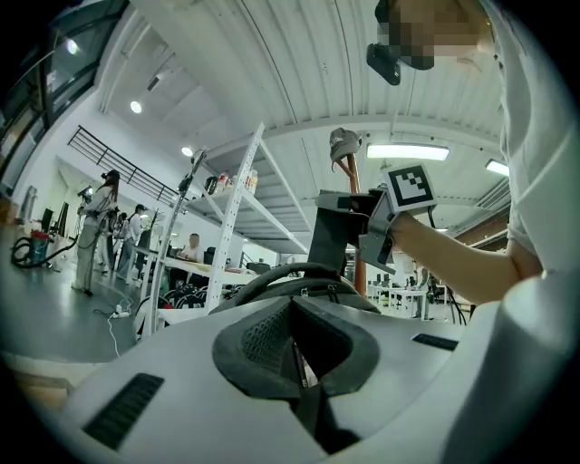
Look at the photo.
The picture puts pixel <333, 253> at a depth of 0.22 m.
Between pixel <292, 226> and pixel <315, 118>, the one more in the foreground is pixel <315, 118>.
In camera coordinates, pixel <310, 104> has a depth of 1.29 m.
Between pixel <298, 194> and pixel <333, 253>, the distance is 3.15 m.
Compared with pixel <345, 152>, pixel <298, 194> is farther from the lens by 2.79 m.
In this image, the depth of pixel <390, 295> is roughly 3.68 m.
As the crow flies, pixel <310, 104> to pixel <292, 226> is 1.79 m.
